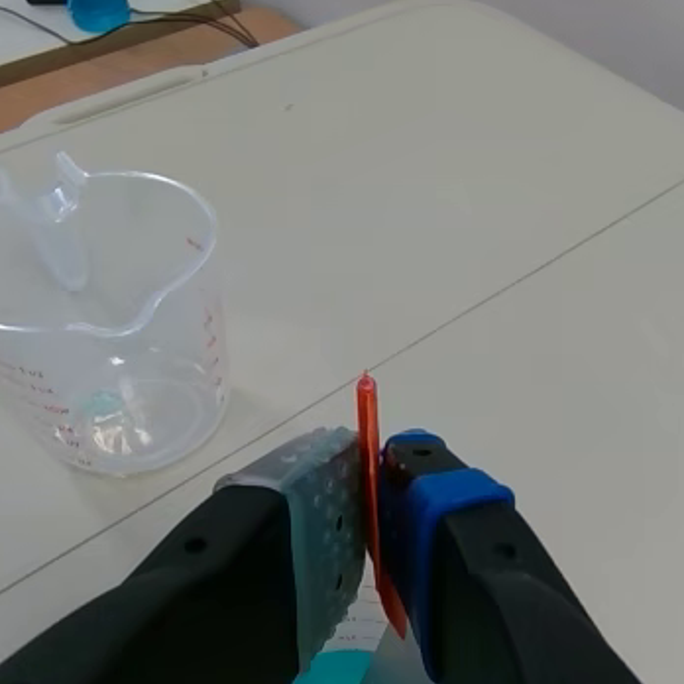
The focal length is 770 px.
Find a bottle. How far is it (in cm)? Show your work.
Position in the image: (97, 14)
Endpoints: (67, 4), (128, 4)
Apparent size = 128 - 67 = 61 px
Real size ≈ 6.9 cm
Distance = focal length · real size / apparent size = 770 · 6.9 / 61 = 87.1 cm
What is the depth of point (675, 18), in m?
0.614
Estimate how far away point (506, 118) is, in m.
0.486
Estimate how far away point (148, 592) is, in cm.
7.8
